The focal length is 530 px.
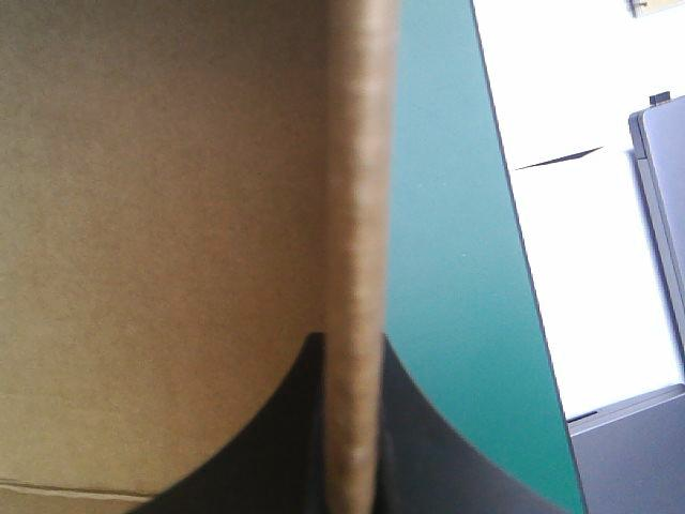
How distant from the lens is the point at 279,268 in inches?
6.53

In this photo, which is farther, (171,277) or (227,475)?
(171,277)

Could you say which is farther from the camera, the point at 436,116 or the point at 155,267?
the point at 436,116

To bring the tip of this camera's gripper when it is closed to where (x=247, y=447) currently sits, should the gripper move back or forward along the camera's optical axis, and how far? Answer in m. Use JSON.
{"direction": "back", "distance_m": 0.048}

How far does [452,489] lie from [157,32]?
147mm

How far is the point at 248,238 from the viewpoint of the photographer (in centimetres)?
16.6

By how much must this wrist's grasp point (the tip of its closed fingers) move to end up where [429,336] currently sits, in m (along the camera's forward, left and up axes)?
(0.149, -0.044, -0.022)

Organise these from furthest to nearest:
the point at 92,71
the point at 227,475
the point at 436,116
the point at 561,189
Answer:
the point at 561,189 → the point at 436,116 → the point at 92,71 → the point at 227,475

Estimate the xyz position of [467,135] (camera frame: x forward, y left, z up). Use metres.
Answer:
(0.273, -0.065, 0.050)

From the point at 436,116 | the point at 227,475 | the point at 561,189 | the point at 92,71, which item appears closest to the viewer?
the point at 227,475

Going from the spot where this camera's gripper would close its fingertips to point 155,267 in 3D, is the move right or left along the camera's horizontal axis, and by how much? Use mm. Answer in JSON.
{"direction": "left", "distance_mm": 62}

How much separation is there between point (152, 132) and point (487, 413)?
0.707 ft

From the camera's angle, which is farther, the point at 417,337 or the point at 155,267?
the point at 417,337

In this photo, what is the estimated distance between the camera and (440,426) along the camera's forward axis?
0.082 m

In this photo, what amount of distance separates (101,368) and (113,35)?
109 mm

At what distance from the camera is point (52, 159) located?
0.170 meters

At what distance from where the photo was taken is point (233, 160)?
0.162 meters

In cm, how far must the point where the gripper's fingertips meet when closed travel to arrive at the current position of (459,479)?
5.7

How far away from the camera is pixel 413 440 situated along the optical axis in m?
0.077

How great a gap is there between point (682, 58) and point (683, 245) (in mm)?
125

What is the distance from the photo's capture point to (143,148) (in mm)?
165

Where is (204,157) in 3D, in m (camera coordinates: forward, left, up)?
(0.163, 0.042, 0.023)

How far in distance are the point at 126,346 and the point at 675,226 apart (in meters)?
0.332

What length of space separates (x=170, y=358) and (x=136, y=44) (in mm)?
100

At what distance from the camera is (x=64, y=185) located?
0.171 meters

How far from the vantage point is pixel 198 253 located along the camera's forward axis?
16.9cm

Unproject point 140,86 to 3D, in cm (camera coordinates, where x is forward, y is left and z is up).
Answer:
(16.1, 6.1, 4.4)
